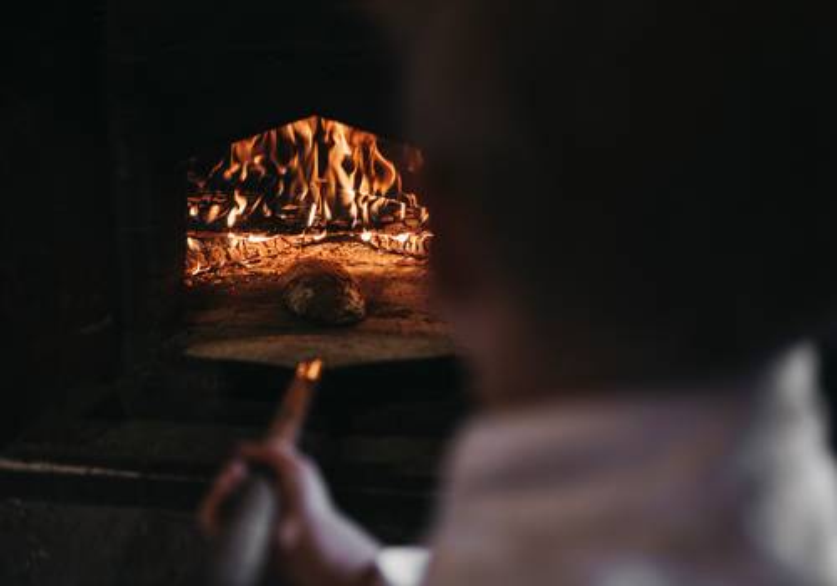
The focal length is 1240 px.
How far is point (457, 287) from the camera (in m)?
1.444
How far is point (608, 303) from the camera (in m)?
1.397
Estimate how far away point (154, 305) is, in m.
2.657
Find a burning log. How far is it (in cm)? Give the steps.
Location: (288, 246)
Endpoints: (186, 253), (431, 240)
Apparent size = √((431 - 186)² + (253 - 240)²) = 245 px
Actual size ≈ 60.0 cm
Distance = focal length · actual size / apparent size = 1240 · 60.0 / 245 = 303.7 cm
